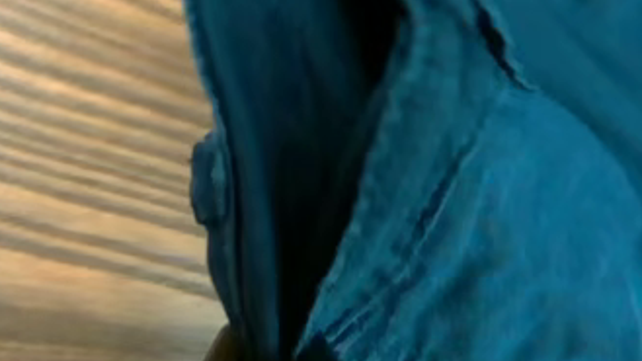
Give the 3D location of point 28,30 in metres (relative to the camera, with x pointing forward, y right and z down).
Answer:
(0.192, -0.093, -0.048)

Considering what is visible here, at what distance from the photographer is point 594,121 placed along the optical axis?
27.8cm

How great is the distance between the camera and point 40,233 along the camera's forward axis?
0.21 metres

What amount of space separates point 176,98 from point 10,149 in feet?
0.19

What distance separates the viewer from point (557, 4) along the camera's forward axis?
25.9 cm

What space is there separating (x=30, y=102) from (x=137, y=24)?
0.04m

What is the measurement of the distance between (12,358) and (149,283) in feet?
0.18

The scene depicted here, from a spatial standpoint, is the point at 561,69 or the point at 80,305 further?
the point at 561,69

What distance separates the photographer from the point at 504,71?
0.836 ft

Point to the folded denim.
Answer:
[529, 129]

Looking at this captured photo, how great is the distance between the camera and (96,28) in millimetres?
201

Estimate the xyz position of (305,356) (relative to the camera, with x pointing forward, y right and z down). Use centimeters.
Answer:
(8.2, -0.2, 2.2)

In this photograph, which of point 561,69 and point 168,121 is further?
point 561,69

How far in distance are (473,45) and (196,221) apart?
0.12 meters

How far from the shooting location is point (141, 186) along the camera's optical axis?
0.23 meters

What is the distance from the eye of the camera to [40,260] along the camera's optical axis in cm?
21.8

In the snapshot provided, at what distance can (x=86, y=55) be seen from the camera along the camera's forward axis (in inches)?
7.95
